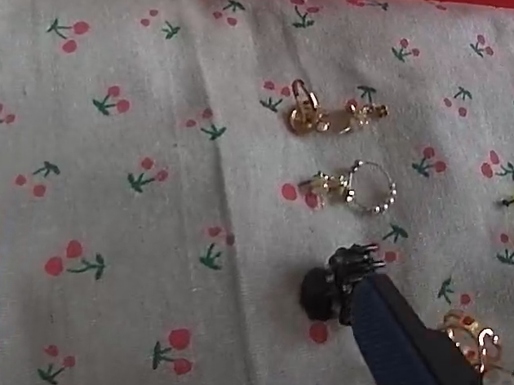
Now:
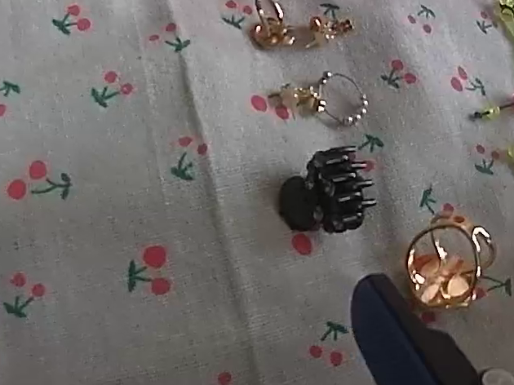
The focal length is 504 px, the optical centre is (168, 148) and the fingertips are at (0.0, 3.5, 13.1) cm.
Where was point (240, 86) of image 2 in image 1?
[271, 174]
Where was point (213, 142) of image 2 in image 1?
[241, 233]
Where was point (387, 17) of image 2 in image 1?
[423, 101]
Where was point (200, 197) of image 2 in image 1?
[225, 286]
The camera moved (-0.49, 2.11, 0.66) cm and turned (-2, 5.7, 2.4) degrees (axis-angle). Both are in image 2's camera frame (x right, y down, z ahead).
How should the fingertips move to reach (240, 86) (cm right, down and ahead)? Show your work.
In image 1: (271, 174)
Lens distortion: small
With the camera's turn undone = (271, 174) rotated by (2, -5.7, -2.4) degrees = (220, 153)
Disparity in y = 153 - 86 = 67 px
Pixels from centre = 153 - 148 = 5 px
Depth = (focal length * move down - pixels from centre * move ahead) / disparity = (504 * 2.11 - 5 * 0.66) / 67 = (1063.44 - 3.3) / 67 = 1060.14 / 67 = 15.8 cm
Right of the camera = (x - centre x) * depth / focal length = (240 - 168) * 15.8 / 504 = 2.3 cm
Down from the camera = (y - centre y) * depth / focal length = (86 - 148) * 15.8 / 504 = -1.9 cm
From the fingertips = (right, down, depth) - fingertips = (2.3, -1.9, 15.8) - (0.0, 3.5, 13.1) = (2.3, -5.4, 2.7) cm
Between the fingers? no
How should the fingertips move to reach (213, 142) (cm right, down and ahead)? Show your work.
In image 1: (241, 233)
Lens distortion: small
With the camera's turn undone = (241, 233) rotated by (2, -5.7, -2.4) degrees = (193, 212)
Disparity in y = 212 - 142 = 70 px
Pixels from centre = 212 - 148 = 64 px
Depth = (focal length * move down - pixels from centre * move ahead) / disparity = (504 * 2.11 - 64 * 0.66) / 70 = (1063.44 - 42.24) / 70 = 1021.2 / 70 = 14.6 cm
Right of the camera = (x - centre x) * depth / focal length = (213 - 168) * 14.6 / 504 = 1.3 cm
Down from the camera = (y - centre y) * depth / focal length = (142 - 148) * 14.6 / 504 = -0.2 cm
From the fingertips = (right, down, depth) - fingertips = (1.3, -0.2, 14.6) - (0.0, 3.5, 13.1) = (1.3, -3.7, 1.5) cm
Between the fingers? no
